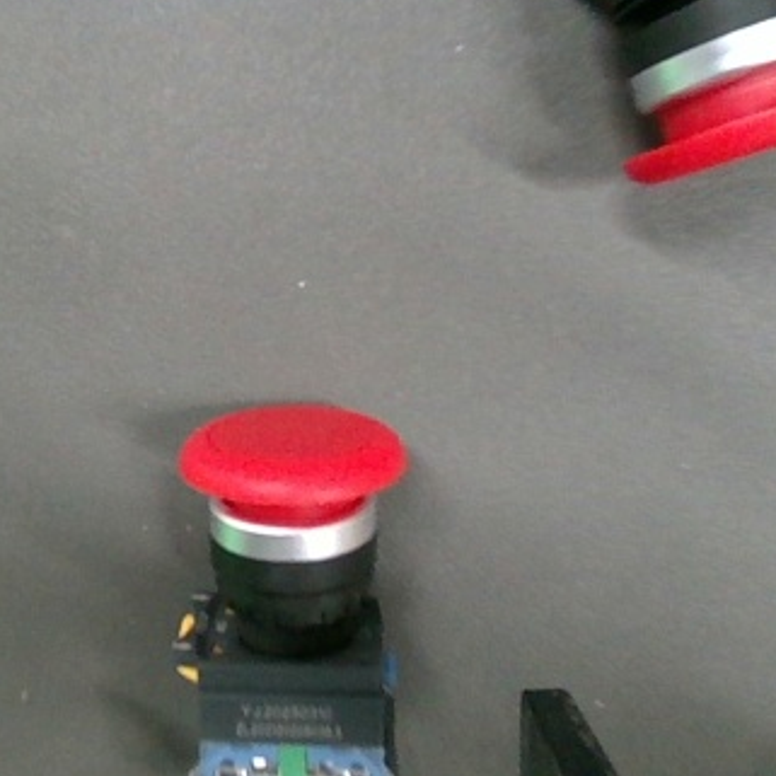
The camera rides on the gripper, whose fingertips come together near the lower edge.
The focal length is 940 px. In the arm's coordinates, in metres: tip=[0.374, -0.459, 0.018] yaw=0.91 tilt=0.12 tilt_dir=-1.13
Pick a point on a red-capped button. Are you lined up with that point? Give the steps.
Red-capped button: pixel (284, 462)
Going straight down, the gripper lands at: (251, 752)
Gap right in the picture: about 0.007 m
Gap up in the picture: about 0.053 m
Picture right, in the arm's axes = (cos(yaw), sin(yaw)) = (cos(0.91), sin(0.91)) = (0.614, 0.790)
Picture up, in the arm's axes = (-sin(yaw), cos(yaw)) = (-0.790, 0.614)
Move = gap right * picture right + gap up * picture up = 0.007 * (0.614, 0.790) + 0.053 * (-0.790, 0.614) = (-0.038, 0.038) m
Goal = tip + move = (0.374, -0.459) + (-0.038, 0.038) = (0.336, -0.421) m
Length of the move = sqrt((-0.038)^2 + 0.038^2) = 0.054 m
Lined up (within 0.02 m)? 0.054 >= 0.02, so no
